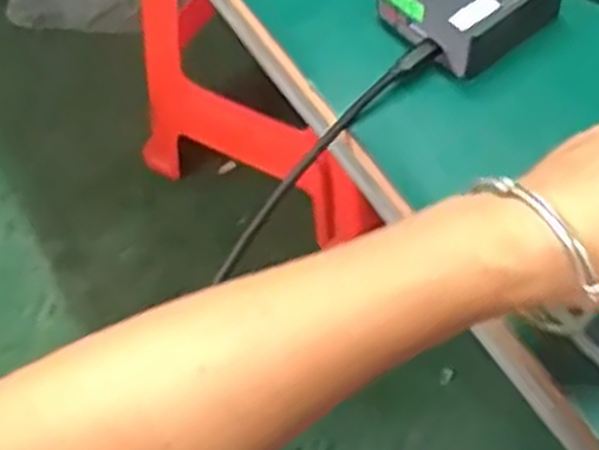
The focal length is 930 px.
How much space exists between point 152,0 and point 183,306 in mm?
877

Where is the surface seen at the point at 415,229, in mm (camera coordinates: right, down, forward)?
(41, 2, 328)

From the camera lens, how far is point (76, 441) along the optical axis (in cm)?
26.7

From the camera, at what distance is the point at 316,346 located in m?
0.293

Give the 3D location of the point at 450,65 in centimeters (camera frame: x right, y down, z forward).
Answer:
(7.9, -8.3, 48.2)

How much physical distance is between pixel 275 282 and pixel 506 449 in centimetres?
87.9

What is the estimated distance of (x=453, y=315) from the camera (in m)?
0.308

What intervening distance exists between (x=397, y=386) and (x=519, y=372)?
2.496 feet

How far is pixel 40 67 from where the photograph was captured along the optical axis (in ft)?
5.235

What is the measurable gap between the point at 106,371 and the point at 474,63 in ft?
0.900

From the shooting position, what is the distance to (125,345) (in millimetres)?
293

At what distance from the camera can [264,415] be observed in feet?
0.941

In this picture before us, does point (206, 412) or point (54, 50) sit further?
point (54, 50)

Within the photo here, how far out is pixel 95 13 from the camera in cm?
154.4

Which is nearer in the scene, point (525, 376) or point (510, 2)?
point (525, 376)

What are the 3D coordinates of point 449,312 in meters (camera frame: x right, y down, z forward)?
(0.050, 0.029, 0.306)

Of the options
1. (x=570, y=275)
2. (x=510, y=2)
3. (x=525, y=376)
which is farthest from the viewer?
(x=510, y=2)

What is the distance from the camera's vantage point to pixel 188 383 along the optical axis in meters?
0.279

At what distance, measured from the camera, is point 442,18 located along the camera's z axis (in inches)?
18.40

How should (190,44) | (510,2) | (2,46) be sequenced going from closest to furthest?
(510,2) < (190,44) < (2,46)

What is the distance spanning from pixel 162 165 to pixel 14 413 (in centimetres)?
106.4

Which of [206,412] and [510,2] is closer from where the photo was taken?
[206,412]

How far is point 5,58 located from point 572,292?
1424 millimetres
